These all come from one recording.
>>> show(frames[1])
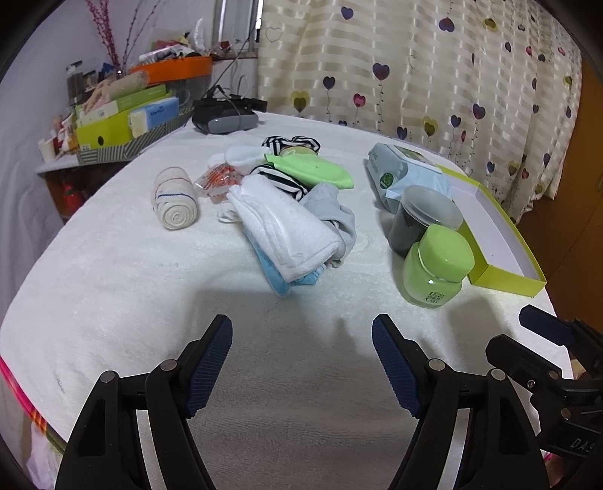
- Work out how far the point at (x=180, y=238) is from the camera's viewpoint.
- 20.7 centimeters
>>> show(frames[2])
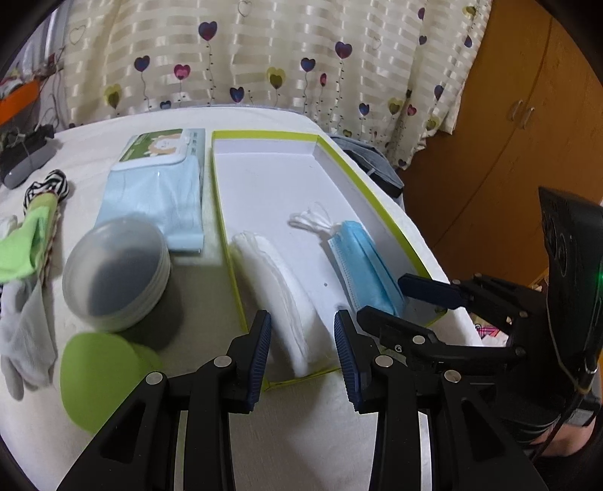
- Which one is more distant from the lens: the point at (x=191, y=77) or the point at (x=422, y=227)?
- the point at (x=422, y=227)
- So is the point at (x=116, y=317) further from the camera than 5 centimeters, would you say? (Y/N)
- Y
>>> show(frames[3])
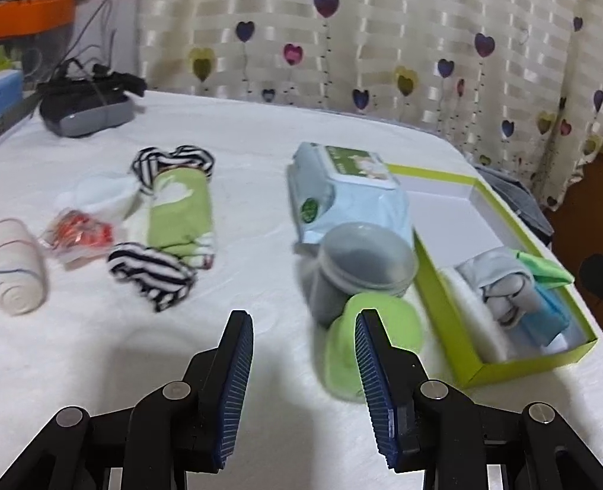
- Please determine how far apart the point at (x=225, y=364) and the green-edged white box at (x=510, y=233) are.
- 39.7 centimeters
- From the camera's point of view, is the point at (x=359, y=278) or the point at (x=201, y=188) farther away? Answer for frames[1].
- the point at (x=201, y=188)
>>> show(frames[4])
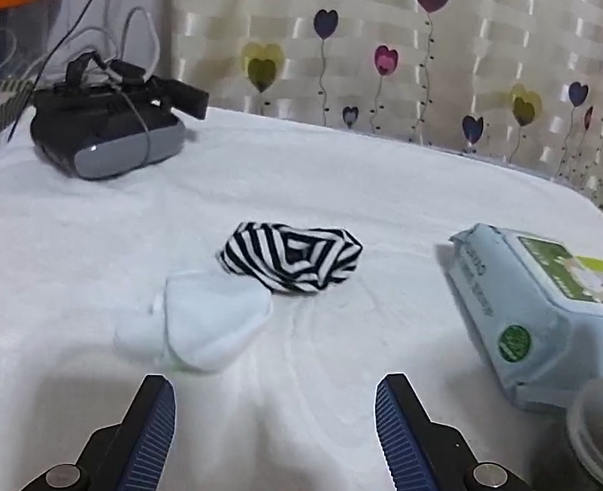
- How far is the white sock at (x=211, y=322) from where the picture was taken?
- 22.3 centimeters
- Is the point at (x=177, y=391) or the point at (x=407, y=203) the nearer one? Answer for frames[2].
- the point at (x=177, y=391)
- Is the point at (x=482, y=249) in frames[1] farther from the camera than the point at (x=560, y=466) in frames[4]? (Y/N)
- Y
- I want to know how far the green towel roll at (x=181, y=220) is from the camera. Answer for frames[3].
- 28.4 centimeters
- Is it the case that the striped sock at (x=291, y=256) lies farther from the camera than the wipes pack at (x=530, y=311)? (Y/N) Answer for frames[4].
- Y
